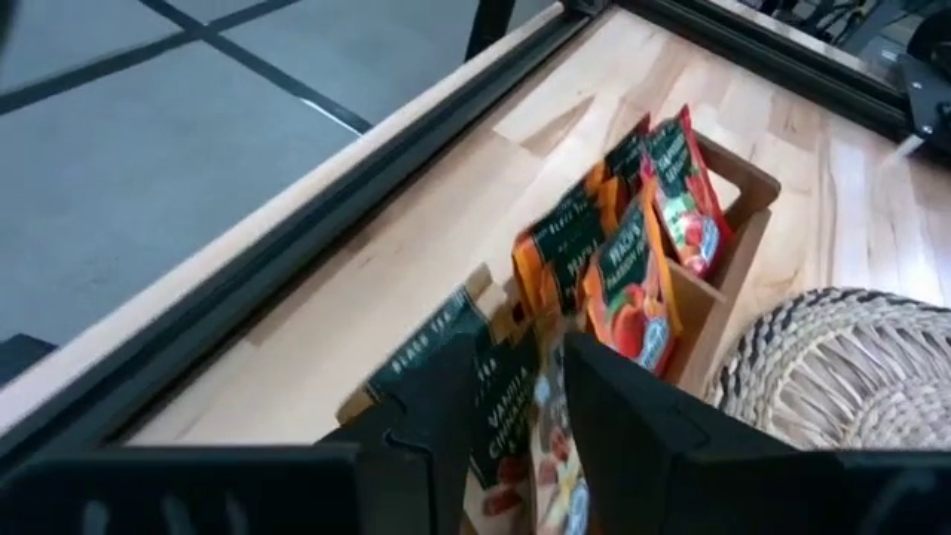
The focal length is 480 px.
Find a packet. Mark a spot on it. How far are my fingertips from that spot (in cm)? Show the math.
Where the fingertips would meet: pixel (523, 357), depth ≈ 11.0 cm
Packet: pixel (685, 201), depth ≈ 21.9 cm
Ahead = object depth - fingertip depth = 21.9 - 11.0 = 10.9 cm
Right of the fingertips ≈ 8.5 cm
Down from the fingertips ≈ -5.2 cm
Total distance = sqrt(ahead^2 + right^2 + down^2) = sqrt(10.9^2 + 8.5^2 + (-5.2)^2) = 14.8 cm
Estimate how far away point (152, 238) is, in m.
1.114
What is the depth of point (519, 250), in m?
0.166
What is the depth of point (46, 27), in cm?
145.5
